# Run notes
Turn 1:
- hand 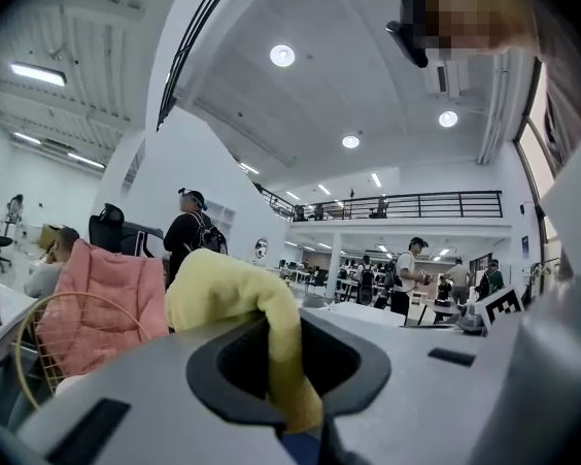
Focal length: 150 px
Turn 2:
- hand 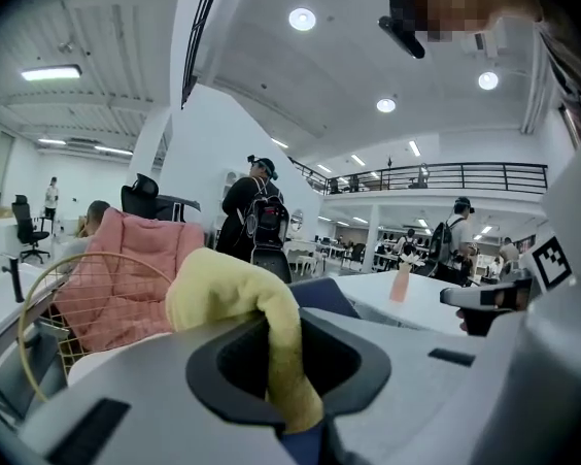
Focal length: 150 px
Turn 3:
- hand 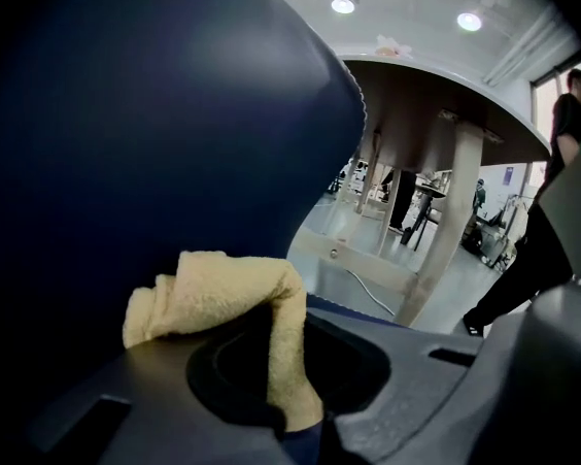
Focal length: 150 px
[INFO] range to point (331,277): 0.97 m
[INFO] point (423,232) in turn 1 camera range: 3.86 m
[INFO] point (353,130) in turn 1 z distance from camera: 5.15 m
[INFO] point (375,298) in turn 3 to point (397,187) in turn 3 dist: 0.82 m
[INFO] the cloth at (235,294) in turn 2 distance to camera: 0.08 m
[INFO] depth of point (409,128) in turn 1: 4.19 m
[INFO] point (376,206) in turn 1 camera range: 5.47 m
